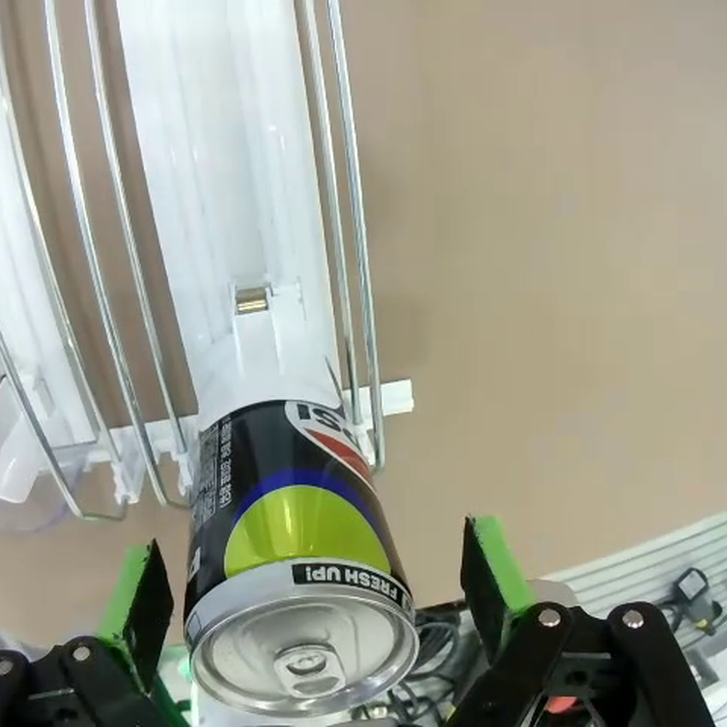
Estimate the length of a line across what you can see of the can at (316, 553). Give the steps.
True size ~ 5.1 cm
Opposite edges: (188, 578), (390, 539)
Size in the image = sqrt((390 - 188)**2 + (578 - 539)**2) = 206 px
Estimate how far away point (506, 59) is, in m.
0.194
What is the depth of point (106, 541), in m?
0.290
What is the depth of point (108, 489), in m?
0.273
